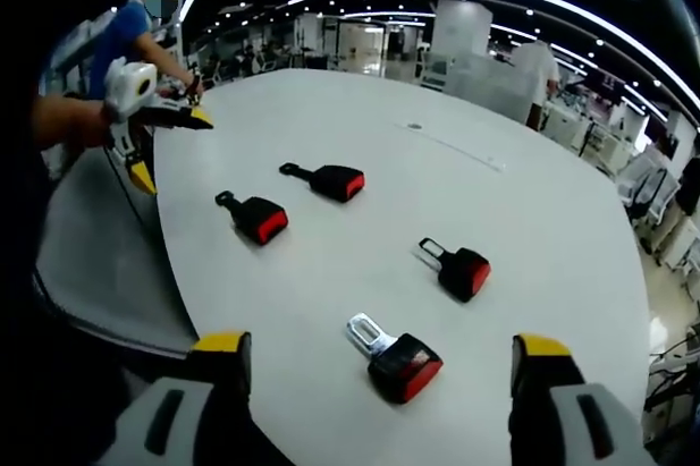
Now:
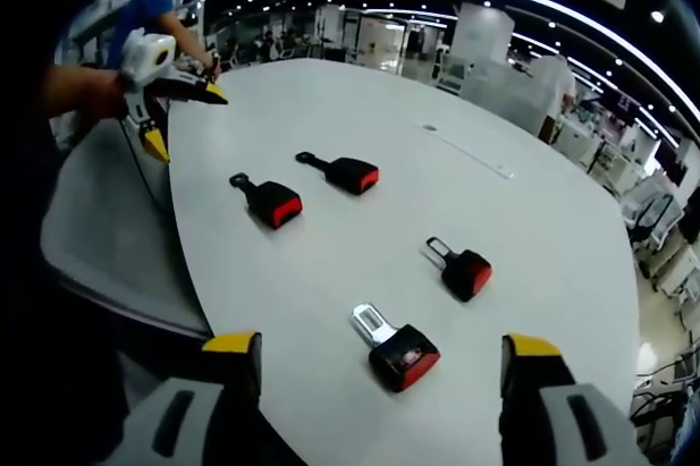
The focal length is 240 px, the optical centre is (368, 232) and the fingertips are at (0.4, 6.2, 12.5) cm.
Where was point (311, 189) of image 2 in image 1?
[296, 201]
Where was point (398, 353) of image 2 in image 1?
[398, 363]
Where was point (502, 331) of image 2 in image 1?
[511, 332]
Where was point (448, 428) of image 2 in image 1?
[456, 434]
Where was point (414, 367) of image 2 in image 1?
[416, 377]
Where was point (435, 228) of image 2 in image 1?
[426, 228]
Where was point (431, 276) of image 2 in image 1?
[427, 278]
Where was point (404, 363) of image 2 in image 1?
[405, 373]
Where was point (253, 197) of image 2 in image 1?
[238, 215]
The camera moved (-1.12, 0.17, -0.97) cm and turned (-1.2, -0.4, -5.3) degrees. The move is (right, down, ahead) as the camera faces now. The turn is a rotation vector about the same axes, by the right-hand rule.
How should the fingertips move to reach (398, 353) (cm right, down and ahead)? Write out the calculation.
Match in image 1: (398, 363)
Lens distortion: too large to triangulate
Depth ≈ 17.8 cm
Right of the camera ≈ 2.5 cm
Down from the camera ≈ 9.9 cm
Offset = (right, down, depth) - fingertips = (2.5, 9.9, 17.8) - (0.4, 6.2, 12.5) = (2.1, 3.7, 5.3) cm
Between the fingers? no
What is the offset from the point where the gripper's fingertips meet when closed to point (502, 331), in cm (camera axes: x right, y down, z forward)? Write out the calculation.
Match in image 1: (511, 332)
Lens distortion: too large to triangulate
Depth ≈ 22.5 cm
Right of the camera ≈ 15.1 cm
Down from the camera ≈ 11.3 cm
Offset = (right, down, depth) - fingertips = (15.1, 11.3, 22.5) - (0.4, 6.2, 12.5) = (14.7, 5.1, 10.0) cm
Between the fingers? no
